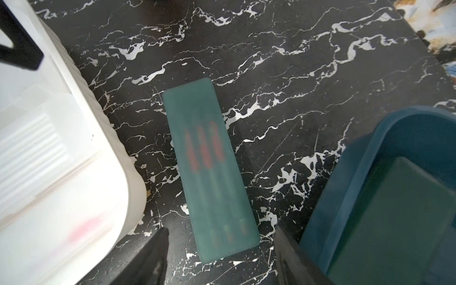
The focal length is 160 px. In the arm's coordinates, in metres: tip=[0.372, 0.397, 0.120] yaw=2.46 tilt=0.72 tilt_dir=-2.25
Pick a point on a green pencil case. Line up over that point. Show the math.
Green pencil case: at (224, 225)
Spot straight below the gripper: (222, 214)
Offset right in the picture ≈ 0.002 m
Offset up in the picture ≈ -0.009 m
Picture right, in the arm's axes = (cos(yaw), sin(yaw)) = (cos(2.46), sin(2.46)) = (-0.777, 0.630)
Picture up, in the arm's axes = (-sin(yaw), cos(yaw)) = (-0.630, -0.777)
Move = offset right × picture right + offset up × picture up = 0.002 × (-0.777, 0.630) + (-0.009) × (-0.630, -0.777) = (0.004, 0.008) m
Goal = tip + move = (0.372, 0.397) + (0.004, 0.008) = (0.376, 0.405) m
Distance to move = √(0.004² + 0.008²) = 0.009 m
Already lined up (within 0.02 m)? 0.009 < 0.02, so yes
